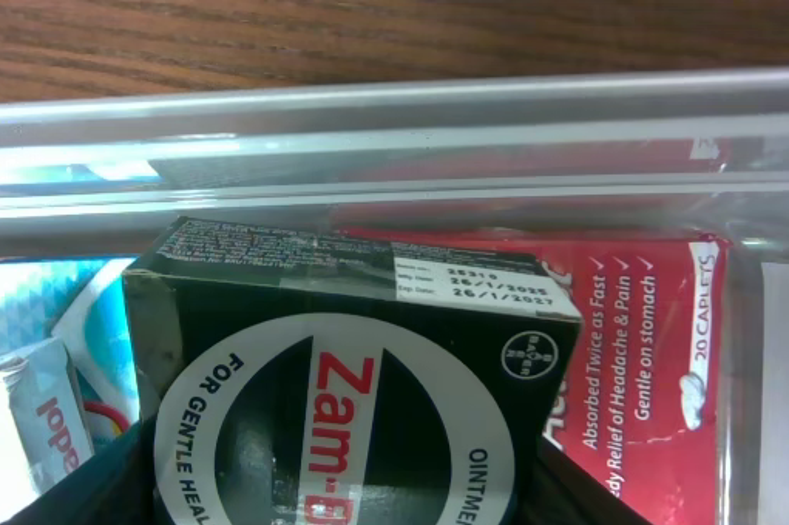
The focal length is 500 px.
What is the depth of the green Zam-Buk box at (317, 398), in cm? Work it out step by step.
True size ~ 6.0 cm
Endpoints: (140, 379), (544, 423)
Apparent size = sqrt((544 - 140)**2 + (423 - 379)**2) = 406 px
Distance from the camera = focal length * true size / apparent size = 500 * 6.0 / 406 = 7.4 cm
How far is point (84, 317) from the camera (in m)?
0.126
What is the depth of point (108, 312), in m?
0.126
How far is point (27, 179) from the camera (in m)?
0.141
